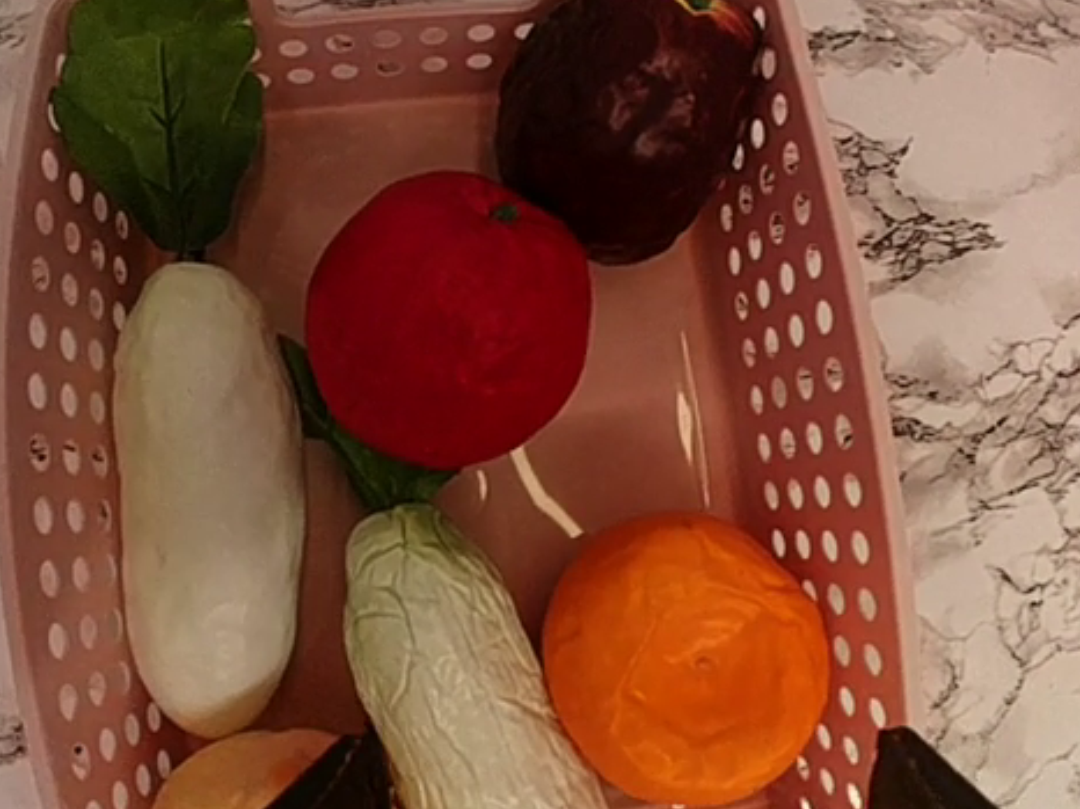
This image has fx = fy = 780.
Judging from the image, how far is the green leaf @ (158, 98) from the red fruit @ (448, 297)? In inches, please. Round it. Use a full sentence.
Measured point to point, the green leaf @ (158, 98) and the red fruit @ (448, 297) are 4 in apart.
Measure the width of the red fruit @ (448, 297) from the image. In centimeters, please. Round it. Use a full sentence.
Side to side, the width of the red fruit @ (448, 297) is about 7 cm.
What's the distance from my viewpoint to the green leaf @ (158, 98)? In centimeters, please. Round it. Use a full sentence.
The camera is separated from the green leaf @ (158, 98) by 18 cm.
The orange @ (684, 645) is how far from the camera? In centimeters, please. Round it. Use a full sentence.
In this image, the depth of the orange @ (684, 645) is roughly 18 cm.
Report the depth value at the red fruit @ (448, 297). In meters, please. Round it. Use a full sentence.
The z-distance from the camera to the red fruit @ (448, 297) is 0.17 m.
